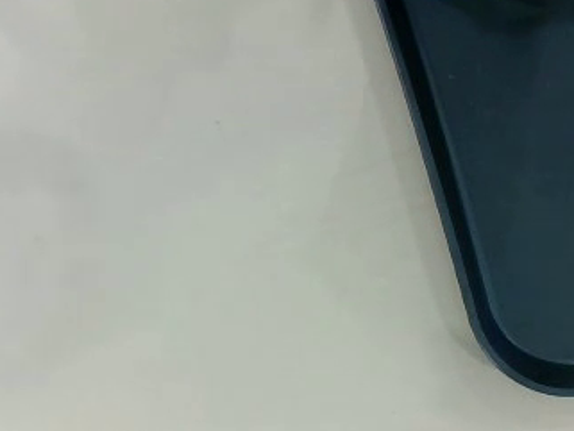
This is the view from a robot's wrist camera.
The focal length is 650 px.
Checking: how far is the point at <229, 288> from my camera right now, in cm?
32.8 centimetres.
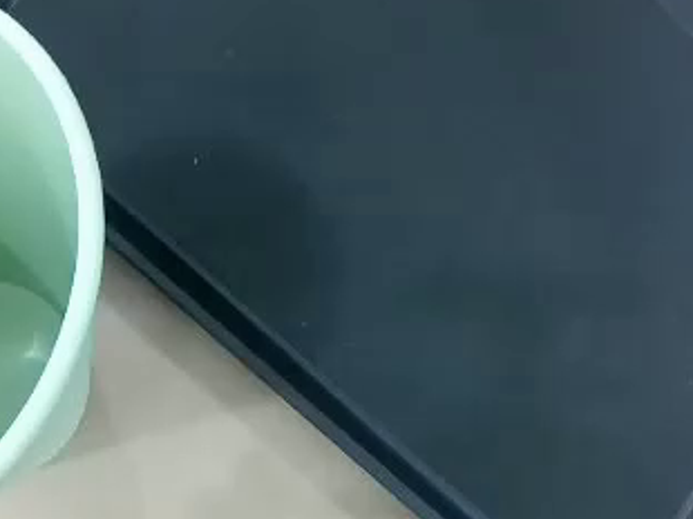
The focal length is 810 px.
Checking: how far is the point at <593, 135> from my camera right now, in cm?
31.7 centimetres.
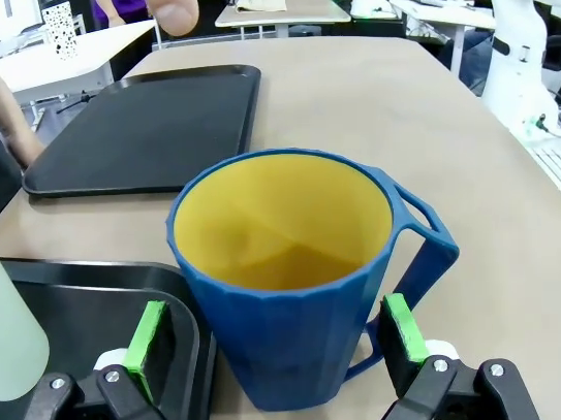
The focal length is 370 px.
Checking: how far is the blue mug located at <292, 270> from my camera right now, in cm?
19.2 centimetres.
